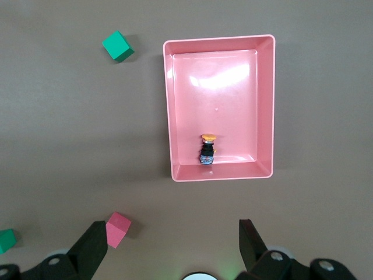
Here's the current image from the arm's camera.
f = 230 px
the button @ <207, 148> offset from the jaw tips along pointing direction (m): 0.435
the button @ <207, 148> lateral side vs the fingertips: right
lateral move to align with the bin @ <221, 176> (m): 0.097 right
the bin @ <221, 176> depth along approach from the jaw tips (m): 0.380
